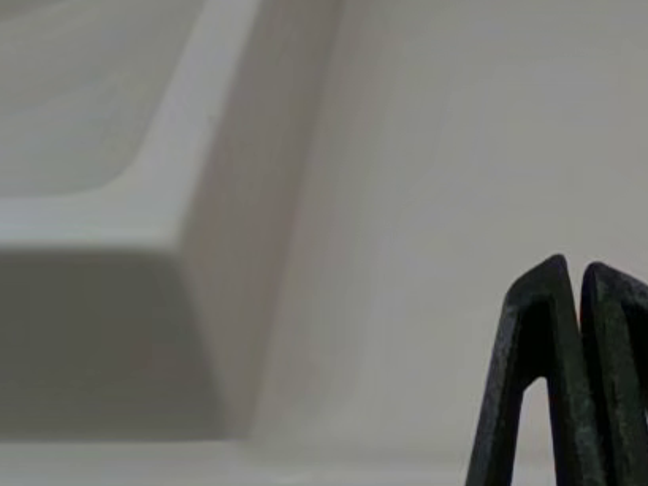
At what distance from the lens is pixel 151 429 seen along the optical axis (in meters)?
0.217

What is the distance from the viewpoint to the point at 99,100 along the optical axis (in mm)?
414

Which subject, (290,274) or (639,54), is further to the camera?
(639,54)

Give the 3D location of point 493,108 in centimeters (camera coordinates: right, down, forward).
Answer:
(5.4, -4.2, 32.1)

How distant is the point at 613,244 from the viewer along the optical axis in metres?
0.262

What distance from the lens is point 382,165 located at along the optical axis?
0.992 feet

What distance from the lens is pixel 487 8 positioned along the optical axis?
376mm

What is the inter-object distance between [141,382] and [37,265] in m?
0.031

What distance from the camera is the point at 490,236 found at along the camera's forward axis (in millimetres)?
271

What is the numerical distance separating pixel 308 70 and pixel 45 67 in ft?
0.550

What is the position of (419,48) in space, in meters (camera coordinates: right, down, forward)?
(0.034, -0.066, 0.356)

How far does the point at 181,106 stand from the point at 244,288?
4.2cm

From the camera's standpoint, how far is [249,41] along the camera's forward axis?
0.870 ft

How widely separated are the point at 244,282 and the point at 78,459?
0.051m

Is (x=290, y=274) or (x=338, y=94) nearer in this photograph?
(x=290, y=274)

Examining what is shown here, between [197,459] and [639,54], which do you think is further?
[639,54]

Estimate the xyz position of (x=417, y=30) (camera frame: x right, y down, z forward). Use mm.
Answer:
(34, -74, 367)

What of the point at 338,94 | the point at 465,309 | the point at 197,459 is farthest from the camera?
the point at 338,94

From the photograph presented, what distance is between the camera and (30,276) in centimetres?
20.1

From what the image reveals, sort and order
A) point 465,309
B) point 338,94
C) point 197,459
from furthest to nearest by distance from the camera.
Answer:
point 338,94 > point 465,309 > point 197,459

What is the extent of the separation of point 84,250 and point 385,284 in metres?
0.087

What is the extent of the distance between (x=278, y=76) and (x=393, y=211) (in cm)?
4.7

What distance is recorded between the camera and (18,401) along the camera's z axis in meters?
0.217
